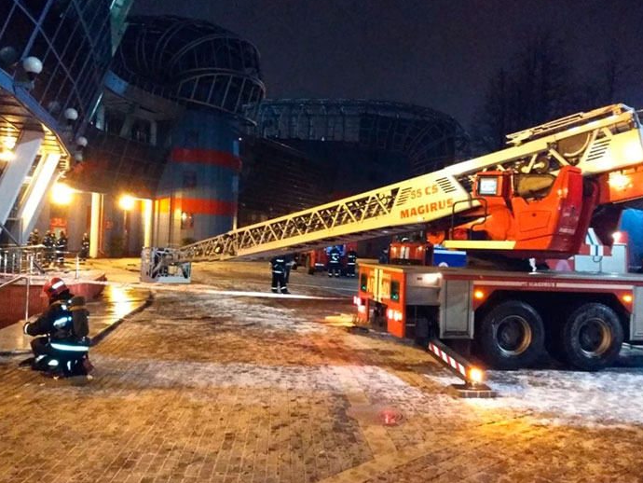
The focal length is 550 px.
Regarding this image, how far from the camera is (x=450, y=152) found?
5571 centimetres

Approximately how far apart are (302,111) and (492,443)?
52.1 m

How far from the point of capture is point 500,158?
28.0 ft

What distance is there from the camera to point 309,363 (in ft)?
26.5

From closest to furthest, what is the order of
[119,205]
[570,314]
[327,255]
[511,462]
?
[511,462] < [570,314] < [327,255] < [119,205]

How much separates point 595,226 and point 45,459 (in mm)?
8041

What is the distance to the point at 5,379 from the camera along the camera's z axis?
666cm

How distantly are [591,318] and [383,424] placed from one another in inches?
169

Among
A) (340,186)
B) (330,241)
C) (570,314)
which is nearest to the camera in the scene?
(570,314)

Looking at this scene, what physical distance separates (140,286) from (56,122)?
17.6 ft

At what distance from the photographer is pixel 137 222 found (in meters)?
34.8

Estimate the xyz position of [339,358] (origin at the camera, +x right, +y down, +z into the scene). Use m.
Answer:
(0.28, 1.79, 8.48)

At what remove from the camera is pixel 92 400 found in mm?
5978

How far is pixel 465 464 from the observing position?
457cm

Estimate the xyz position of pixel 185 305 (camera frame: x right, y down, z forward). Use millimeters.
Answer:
(-3407, 1600, 13936)

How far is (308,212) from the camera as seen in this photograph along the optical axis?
38.8 feet

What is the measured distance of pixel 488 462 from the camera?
4.64 m

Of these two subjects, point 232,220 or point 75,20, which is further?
point 232,220

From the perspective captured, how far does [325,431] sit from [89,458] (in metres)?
2.07

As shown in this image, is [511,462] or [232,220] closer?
[511,462]

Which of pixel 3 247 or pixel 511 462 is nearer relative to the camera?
pixel 511 462

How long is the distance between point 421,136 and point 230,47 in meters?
26.0

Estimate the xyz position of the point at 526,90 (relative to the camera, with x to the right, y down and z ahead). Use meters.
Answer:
(9.00, -6.59, 23.87)
